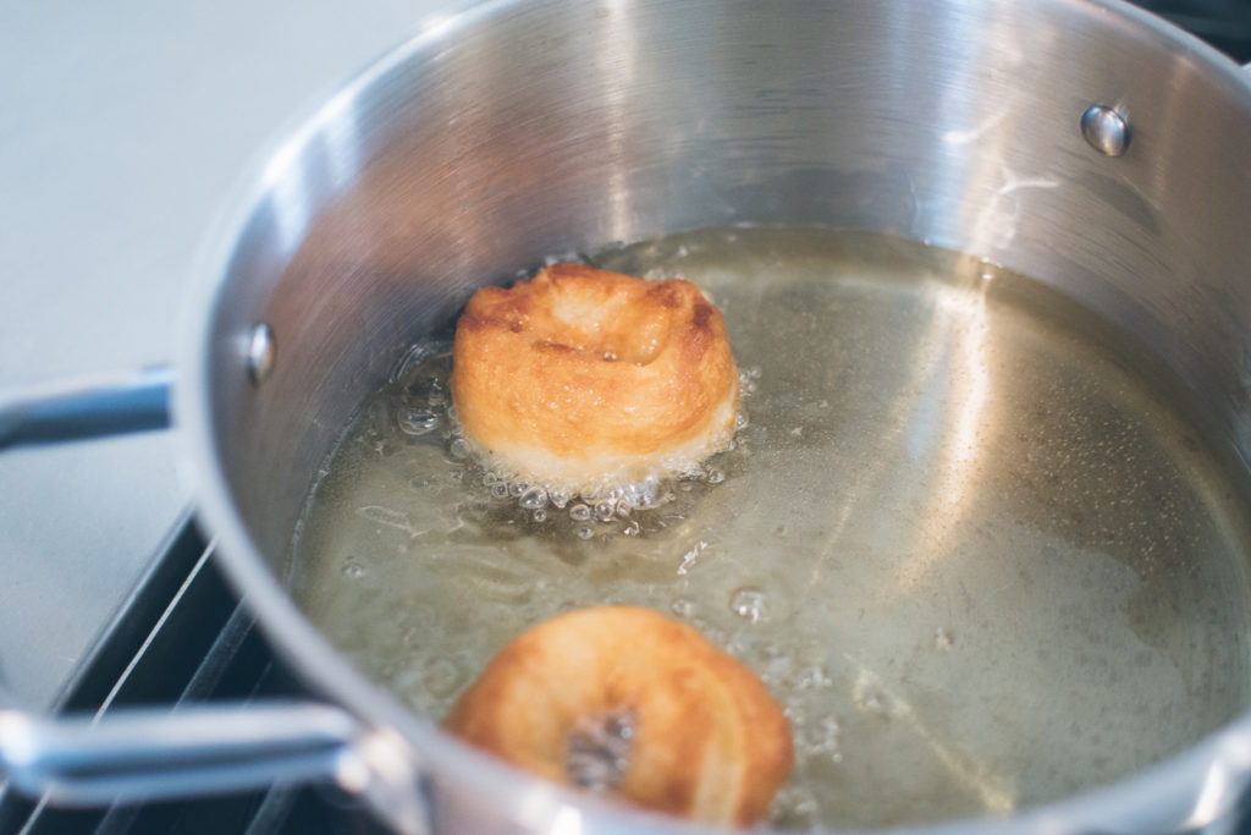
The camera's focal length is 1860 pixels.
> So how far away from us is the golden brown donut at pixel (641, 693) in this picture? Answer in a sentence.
From the lens, the golden brown donut at pixel (641, 693) is about 42.4 cm away.
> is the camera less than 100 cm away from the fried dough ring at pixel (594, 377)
yes
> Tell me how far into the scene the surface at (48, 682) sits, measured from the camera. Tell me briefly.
The surface at (48, 682) is at a depth of 44.8 cm.
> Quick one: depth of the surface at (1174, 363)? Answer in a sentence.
The surface at (1174, 363) has a depth from the camera of 53.8 cm.
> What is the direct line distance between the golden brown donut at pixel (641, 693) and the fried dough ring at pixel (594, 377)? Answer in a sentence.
From the golden brown donut at pixel (641, 693) to the fried dough ring at pixel (594, 377) it is 9.5 cm.
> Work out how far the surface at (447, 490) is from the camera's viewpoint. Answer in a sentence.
From where the picture was taken, the surface at (447, 490) is about 49.7 cm away.
